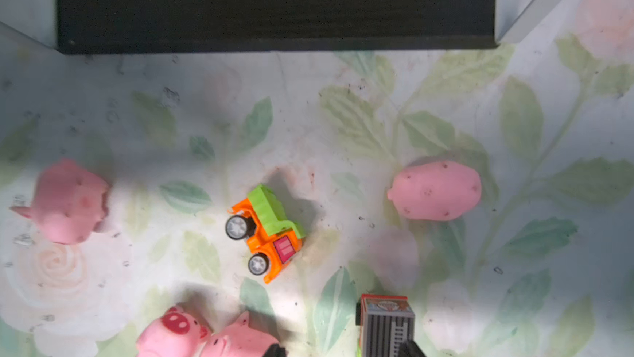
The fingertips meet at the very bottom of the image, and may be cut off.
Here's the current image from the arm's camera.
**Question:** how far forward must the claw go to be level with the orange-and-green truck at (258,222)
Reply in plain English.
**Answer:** Only counting the approach direction, the orange-and-green truck at (258,222) is forward of the fingertip plane by 0.06 m.

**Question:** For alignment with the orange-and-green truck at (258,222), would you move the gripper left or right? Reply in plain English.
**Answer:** Horizontally, the orange-and-green truck at (258,222) is offset from the gripper to the left.

